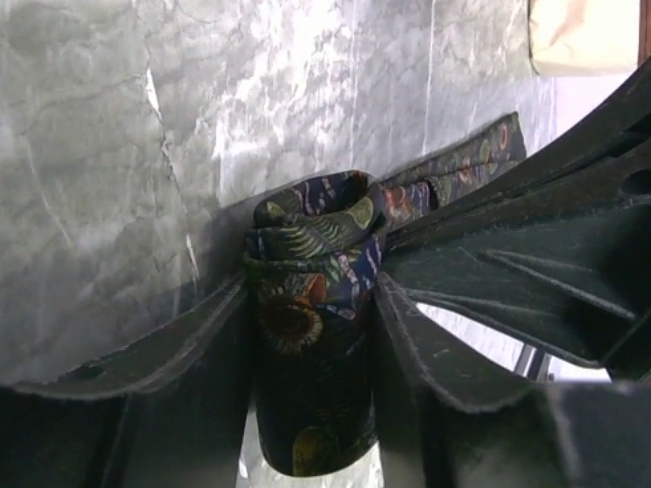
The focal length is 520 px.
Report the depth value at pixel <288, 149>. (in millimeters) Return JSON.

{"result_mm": 165}

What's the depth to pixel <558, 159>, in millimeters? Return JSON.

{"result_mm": 146}

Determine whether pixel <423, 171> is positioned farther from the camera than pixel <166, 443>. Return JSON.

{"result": true}

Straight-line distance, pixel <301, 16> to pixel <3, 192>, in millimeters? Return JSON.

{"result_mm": 108}

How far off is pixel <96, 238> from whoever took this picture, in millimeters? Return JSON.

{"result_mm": 110}

